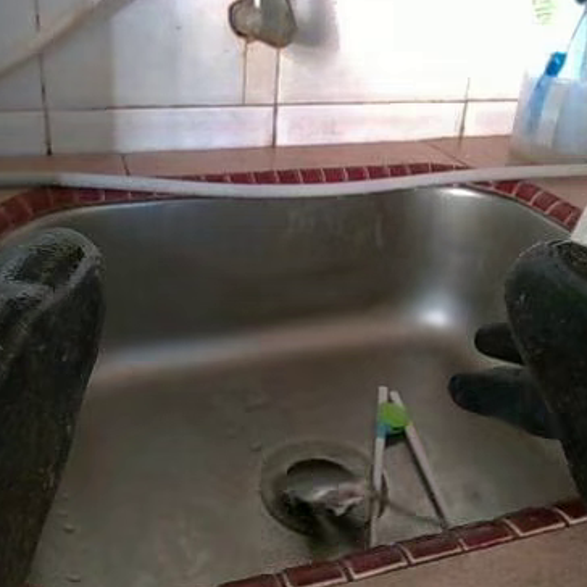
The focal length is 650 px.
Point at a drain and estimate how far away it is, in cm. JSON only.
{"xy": [316, 491], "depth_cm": 42.2}
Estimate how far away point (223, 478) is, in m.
0.43
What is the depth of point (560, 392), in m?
0.09
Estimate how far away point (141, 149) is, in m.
0.54
